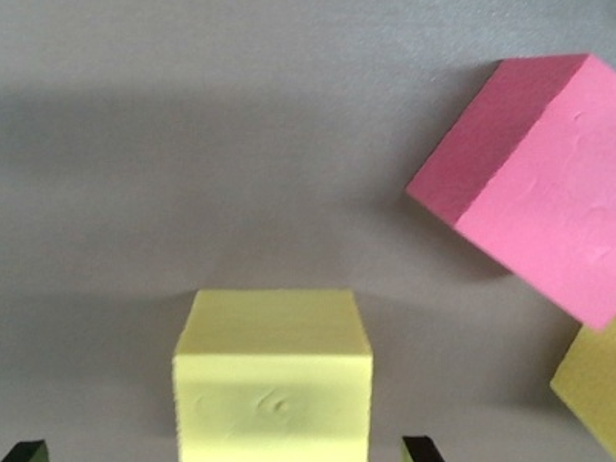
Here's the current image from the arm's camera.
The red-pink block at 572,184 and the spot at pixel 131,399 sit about 18.7 cm from each other.
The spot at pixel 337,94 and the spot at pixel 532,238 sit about 8.6 cm from each other.
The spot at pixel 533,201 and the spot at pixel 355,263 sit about 8.0 cm from each other.
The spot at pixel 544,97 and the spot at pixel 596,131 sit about 1.7 cm from each other.
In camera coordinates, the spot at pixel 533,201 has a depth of 17.3 cm.
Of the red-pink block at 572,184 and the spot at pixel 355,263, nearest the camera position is the red-pink block at 572,184.
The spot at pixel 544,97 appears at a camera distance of 17.2 cm.
